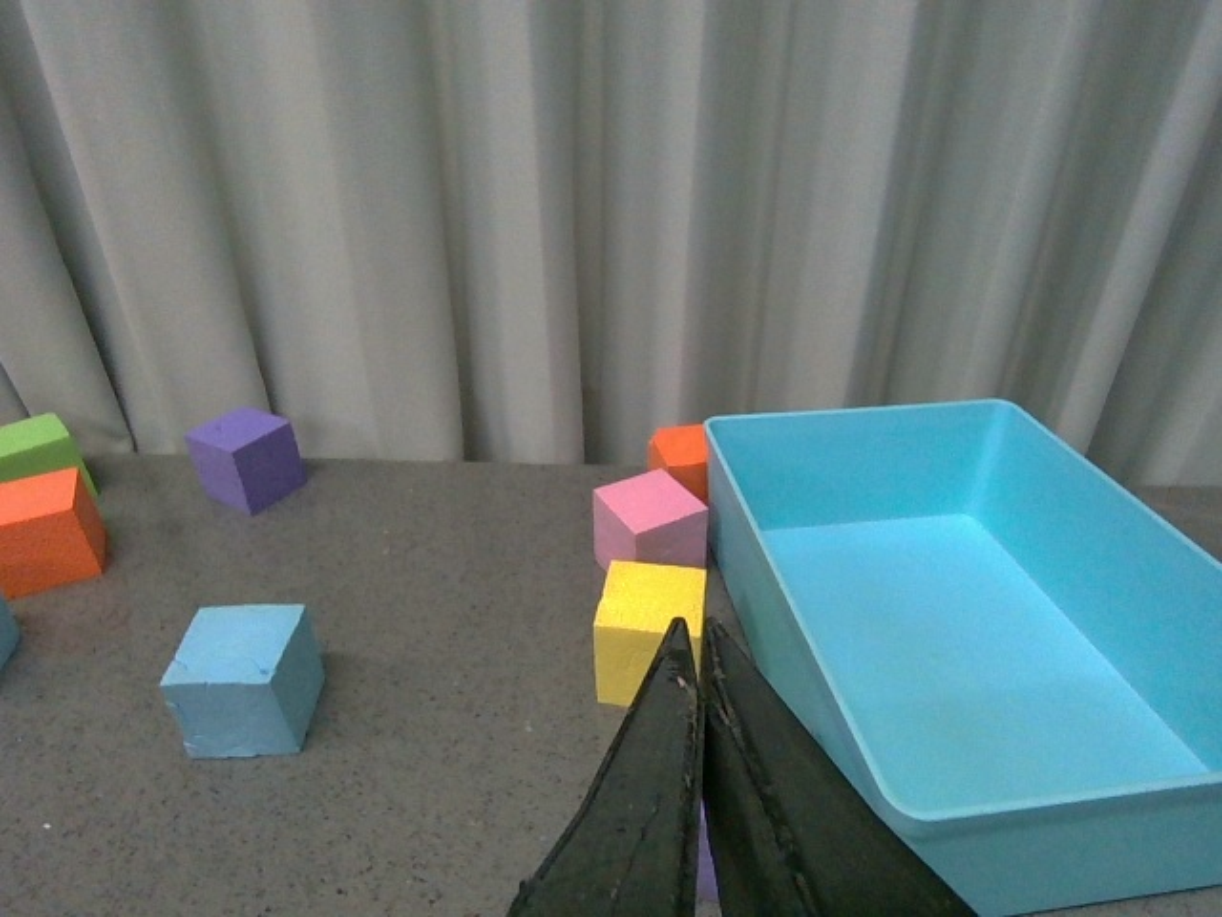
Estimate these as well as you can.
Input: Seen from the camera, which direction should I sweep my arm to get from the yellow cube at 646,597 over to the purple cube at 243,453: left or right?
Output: left
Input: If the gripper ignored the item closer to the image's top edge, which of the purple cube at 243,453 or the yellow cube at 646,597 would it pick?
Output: the yellow cube
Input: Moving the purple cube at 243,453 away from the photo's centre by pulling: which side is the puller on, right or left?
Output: left
